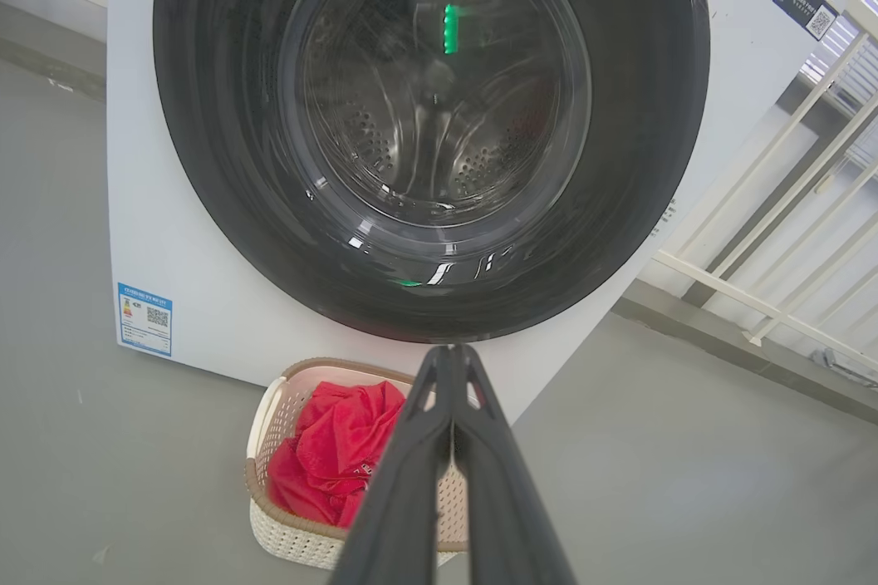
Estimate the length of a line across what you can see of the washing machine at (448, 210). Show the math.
Real size ≈ 63.7 cm
Endpoints: (109, 210), (688, 210)
Apparent size = 688 − 109 = 579 px
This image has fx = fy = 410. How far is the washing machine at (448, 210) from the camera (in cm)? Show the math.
Distance from the camera = focal length × real size / apparent size = 410 × 63.7 / 579 = 45.1 cm
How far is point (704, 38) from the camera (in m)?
0.313
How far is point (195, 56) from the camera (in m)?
0.324
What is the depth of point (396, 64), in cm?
39.7
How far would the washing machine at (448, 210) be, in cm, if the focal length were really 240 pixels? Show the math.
Distance from the camera = focal length × real size / apparent size = 240 × 63.7 / 579 = 26.4 cm
